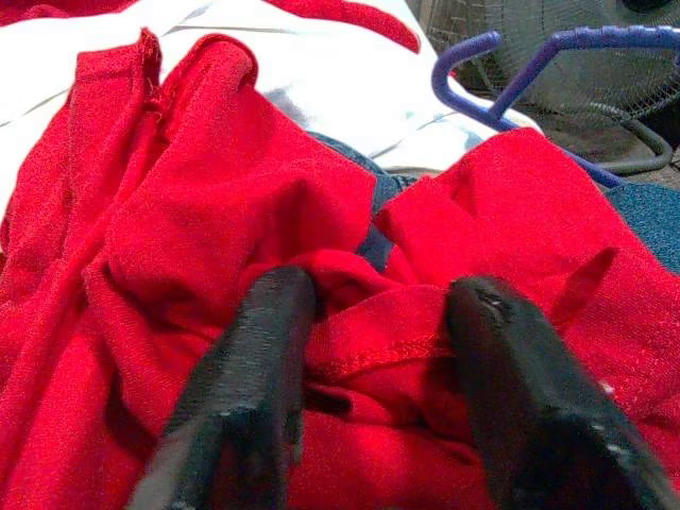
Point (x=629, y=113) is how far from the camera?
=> 77.3 centimeters
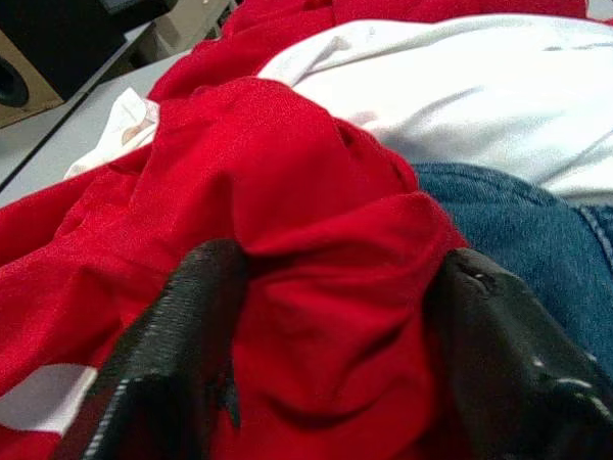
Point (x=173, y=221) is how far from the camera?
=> 10.2 centimeters
